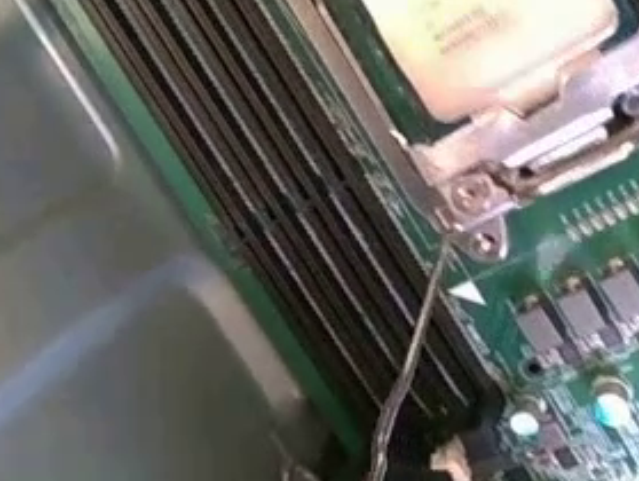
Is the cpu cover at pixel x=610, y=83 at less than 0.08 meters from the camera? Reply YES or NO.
NO.
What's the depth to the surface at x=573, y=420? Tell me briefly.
It's roughly 0.211 meters from the lens.
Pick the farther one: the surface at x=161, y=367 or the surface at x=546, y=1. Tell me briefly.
I'd go with the surface at x=161, y=367.
